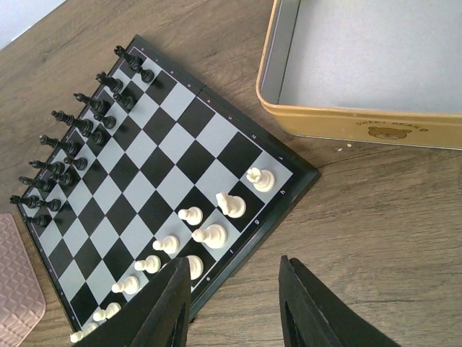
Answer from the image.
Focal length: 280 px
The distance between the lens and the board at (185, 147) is 274 mm.
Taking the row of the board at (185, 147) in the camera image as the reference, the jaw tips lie below it.
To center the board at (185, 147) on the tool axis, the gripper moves 47 mm to the left and 22 mm down.
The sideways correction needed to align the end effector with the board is 47 mm to the left.
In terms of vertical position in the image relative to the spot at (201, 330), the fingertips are further up.
